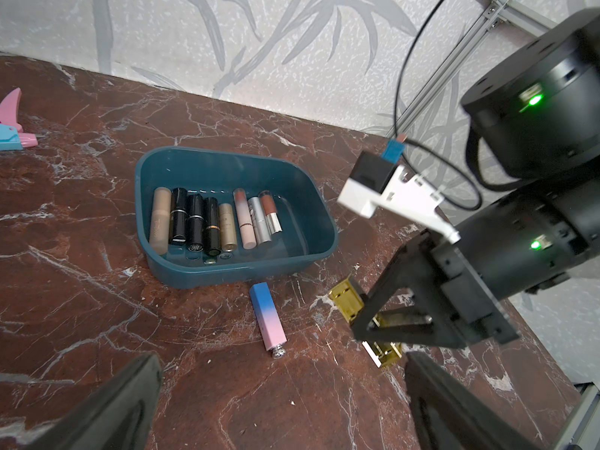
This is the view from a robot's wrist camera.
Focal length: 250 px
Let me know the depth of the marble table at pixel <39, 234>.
~0.237 m
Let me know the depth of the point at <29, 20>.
~0.348 m
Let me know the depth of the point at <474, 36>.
~0.695 m
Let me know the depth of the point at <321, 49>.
~0.578 m
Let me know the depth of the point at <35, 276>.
~0.217 m
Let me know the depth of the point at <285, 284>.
~0.349 m
